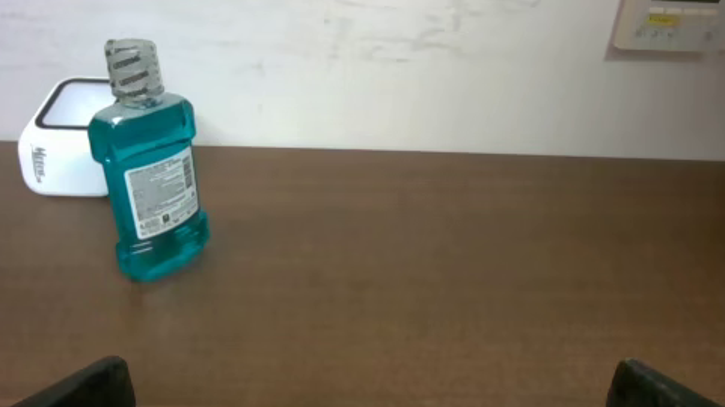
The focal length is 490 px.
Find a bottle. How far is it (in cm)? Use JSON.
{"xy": [142, 130], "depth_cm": 33.4}
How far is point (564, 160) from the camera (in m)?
0.641
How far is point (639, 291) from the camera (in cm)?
40.5
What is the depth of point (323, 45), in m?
0.569
